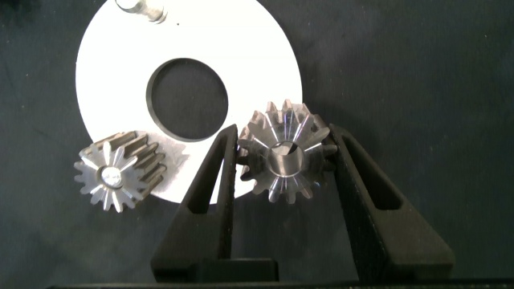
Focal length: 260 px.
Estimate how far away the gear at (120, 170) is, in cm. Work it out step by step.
Actual span ≈ 3.8 cm
Edges: (102, 140), (139, 200)
Span in pixels = √((139 − 102)² + (200 − 140)²) = 70 px
Depth = focal length × actual span / span in pixels = 260 × 3.8 / 70 = 14.1 cm
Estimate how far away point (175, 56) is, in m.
0.147
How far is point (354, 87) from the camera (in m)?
0.154
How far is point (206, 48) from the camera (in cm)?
14.6
